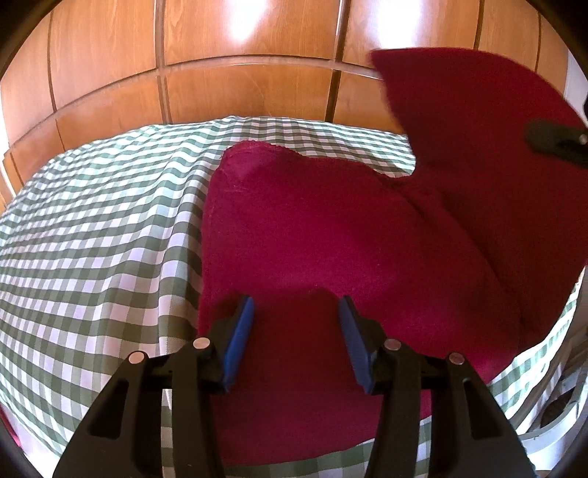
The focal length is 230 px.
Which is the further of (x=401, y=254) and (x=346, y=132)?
(x=346, y=132)

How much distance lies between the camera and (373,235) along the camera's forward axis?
171 mm

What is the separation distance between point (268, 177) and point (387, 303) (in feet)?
0.501

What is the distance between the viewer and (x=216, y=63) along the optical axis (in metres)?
0.346

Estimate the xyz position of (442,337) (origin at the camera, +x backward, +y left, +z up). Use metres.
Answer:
(-0.115, -0.097, -0.059)

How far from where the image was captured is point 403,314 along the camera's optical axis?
0.128 metres

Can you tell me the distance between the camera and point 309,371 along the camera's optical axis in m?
0.104

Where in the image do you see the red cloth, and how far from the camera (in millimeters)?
[331, 228], 173 millimeters

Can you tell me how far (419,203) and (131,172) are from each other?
0.385 m

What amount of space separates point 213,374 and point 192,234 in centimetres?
13.6

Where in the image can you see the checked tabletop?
(92, 239)

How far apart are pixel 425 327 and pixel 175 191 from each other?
10.80 inches

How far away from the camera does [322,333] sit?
0.389 ft

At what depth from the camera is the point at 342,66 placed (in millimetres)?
380

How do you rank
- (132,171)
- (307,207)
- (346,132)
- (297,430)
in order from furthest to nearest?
(346,132)
(132,171)
(307,207)
(297,430)

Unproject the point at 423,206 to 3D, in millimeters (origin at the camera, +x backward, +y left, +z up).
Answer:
(-192, -128, 39)

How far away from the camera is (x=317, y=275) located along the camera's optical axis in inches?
5.72

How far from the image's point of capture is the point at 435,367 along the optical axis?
0.066m

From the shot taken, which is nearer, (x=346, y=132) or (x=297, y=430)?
(x=297, y=430)
